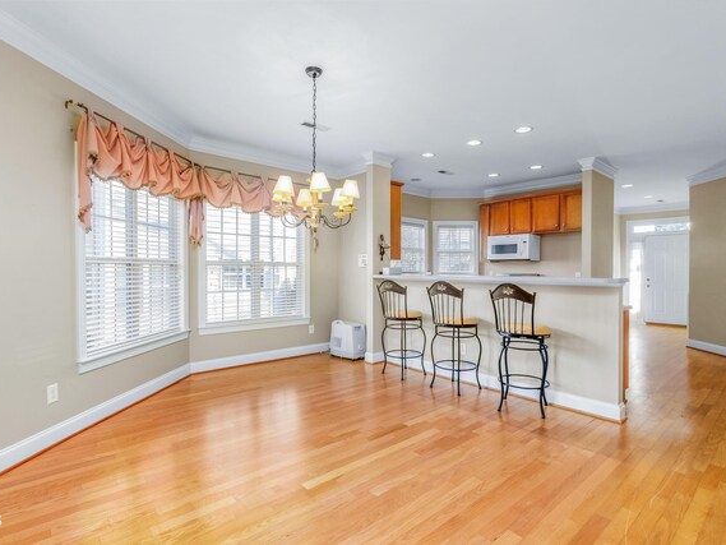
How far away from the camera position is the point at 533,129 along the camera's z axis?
12.9 ft

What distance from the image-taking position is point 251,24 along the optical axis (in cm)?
227

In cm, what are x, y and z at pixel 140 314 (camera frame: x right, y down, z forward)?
(-201, 38, 351)

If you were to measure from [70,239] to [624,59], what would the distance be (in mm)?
4027

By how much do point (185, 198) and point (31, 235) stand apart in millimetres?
1579

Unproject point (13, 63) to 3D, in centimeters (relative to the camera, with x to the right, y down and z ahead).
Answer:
(-210, -126, 235)

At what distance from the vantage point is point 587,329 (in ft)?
10.3

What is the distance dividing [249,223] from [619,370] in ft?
13.3

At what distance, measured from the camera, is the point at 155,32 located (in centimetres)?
237

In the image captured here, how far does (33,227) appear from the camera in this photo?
247 centimetres

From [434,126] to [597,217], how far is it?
276 cm

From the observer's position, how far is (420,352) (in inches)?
178

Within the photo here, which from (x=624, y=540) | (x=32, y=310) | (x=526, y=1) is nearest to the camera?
(x=624, y=540)

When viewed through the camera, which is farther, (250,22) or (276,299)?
(276,299)

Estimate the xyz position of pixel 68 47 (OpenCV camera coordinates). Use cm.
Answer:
(-194, -148, 256)

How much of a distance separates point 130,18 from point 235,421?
9.03 ft

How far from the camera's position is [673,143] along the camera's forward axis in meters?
4.23

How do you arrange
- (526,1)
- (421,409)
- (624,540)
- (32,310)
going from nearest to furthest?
1. (624,540)
2. (526,1)
3. (32,310)
4. (421,409)

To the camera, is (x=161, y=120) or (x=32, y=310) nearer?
(x=32, y=310)

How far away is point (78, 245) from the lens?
2.81 metres

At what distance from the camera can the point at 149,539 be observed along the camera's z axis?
1.70m

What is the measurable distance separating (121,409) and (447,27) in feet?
12.2

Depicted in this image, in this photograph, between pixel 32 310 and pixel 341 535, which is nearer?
pixel 341 535
